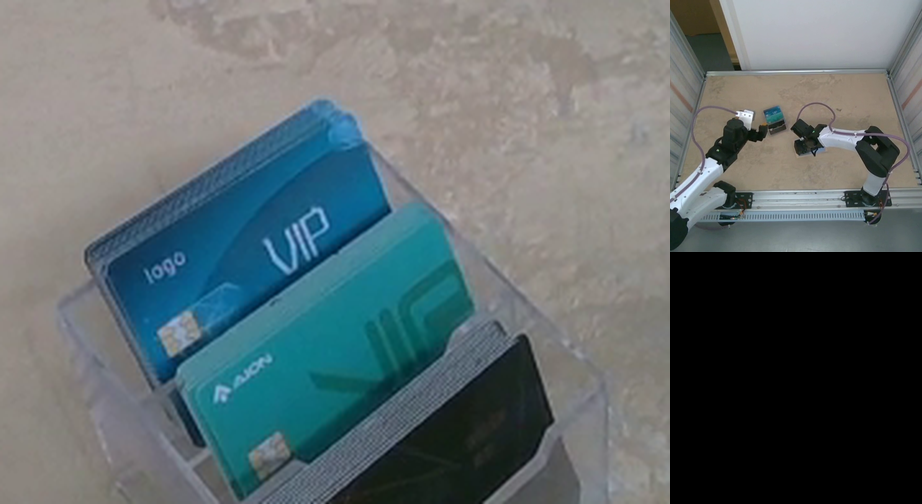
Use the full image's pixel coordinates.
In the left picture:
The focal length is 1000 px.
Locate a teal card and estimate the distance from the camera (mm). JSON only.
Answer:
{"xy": [325, 356], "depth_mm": 257}

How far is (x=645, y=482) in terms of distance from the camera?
307 millimetres

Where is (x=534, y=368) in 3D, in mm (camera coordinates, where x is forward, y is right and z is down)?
(270, 50, 30)

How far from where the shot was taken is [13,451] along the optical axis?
0.285 m

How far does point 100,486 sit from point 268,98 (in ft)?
0.553

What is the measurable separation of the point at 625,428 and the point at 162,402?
0.149m

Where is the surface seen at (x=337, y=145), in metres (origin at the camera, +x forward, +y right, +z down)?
(0.279, 0.000, -0.029)

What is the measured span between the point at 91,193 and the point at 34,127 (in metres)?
0.041

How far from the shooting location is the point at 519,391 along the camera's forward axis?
0.873 ft

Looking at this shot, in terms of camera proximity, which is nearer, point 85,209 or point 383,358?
point 383,358

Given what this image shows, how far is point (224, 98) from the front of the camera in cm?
38.4

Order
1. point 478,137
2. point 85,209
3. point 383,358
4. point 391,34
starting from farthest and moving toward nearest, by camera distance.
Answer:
point 391,34 > point 478,137 > point 85,209 > point 383,358

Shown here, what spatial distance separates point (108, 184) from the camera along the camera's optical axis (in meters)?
0.352

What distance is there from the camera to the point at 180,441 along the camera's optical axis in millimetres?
242

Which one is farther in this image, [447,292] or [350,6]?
[350,6]

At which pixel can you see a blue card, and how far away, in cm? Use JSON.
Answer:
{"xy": [247, 253], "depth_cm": 26.3}

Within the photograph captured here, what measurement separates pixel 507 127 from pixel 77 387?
18.8cm

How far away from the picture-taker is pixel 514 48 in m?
0.418

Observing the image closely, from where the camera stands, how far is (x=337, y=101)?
15.34 inches
